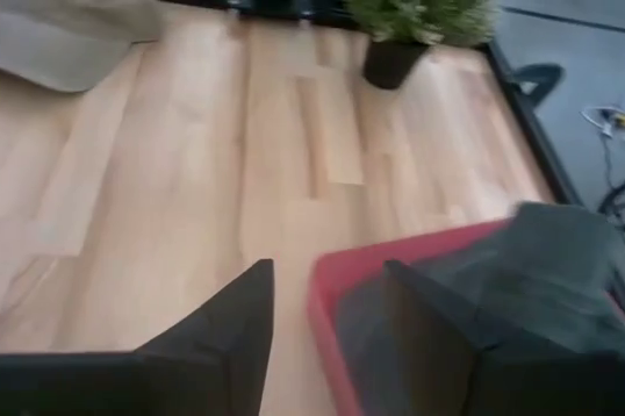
Distance from the end of the fingers to the red bin near column 393, row 251, please. Report lengths in mm. -> 238 mm
Relative to where the hand is now, is the dark hat near column 547, row 262 left or right? -> right
So how far away from us is the dark hat near column 547, row 262 in this picture (mm)? -> 206 mm
